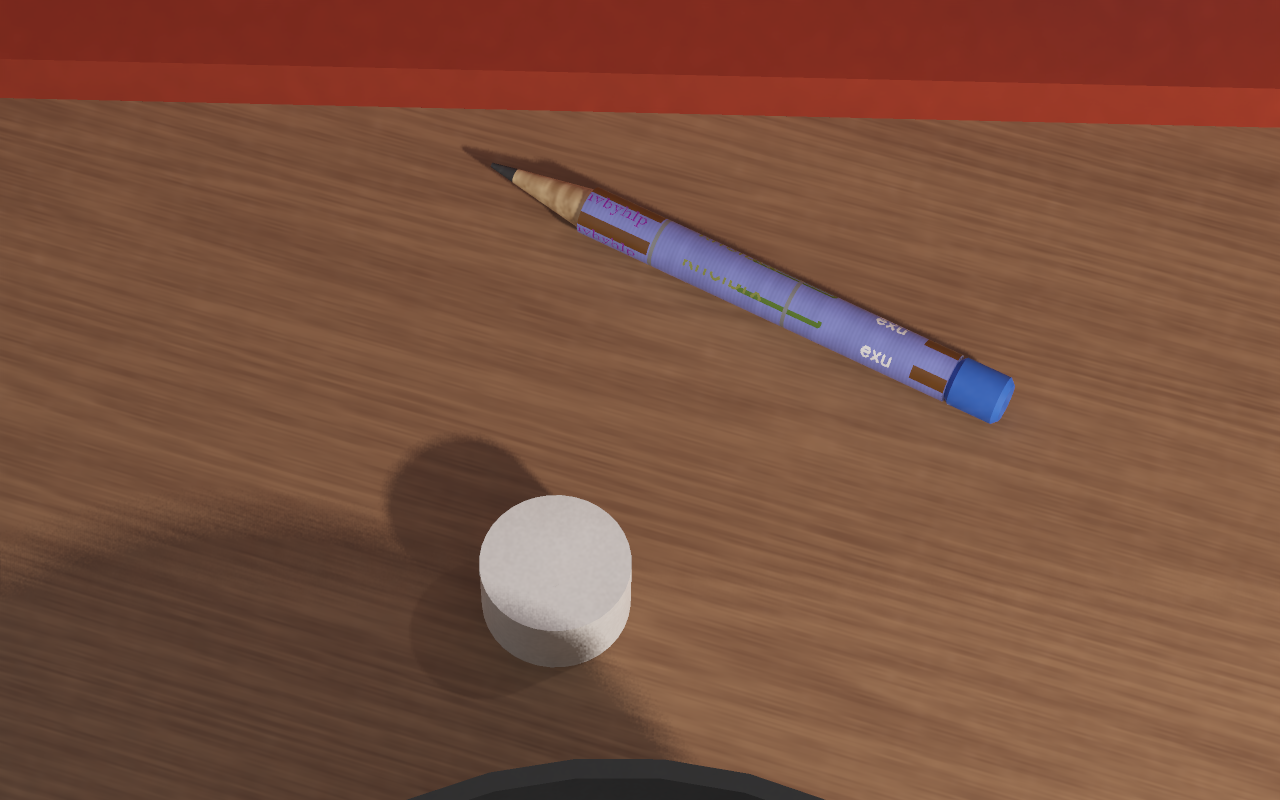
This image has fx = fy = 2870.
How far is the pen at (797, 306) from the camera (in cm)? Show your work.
True size ≈ 10.3 cm
Endpoints: (491, 165), (1007, 403)
Size in the image = √((1007 - 491)² + (403 - 165)²) = 568 px
Distance = focal length × true size / size in the image = 2870 × 10.3 / 568 = 52.0 cm
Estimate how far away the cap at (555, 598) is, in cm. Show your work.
True size ≈ 2.8 cm
Endpoints: (555, 495), (555, 666)
Size in the image = 666 - 495 = 171 px
Distance = focal length × true size / size in the image = 2870 × 2.8 / 171 = 47.0 cm
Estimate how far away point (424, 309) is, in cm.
50.7
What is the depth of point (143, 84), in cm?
52.5
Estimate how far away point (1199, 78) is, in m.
0.520
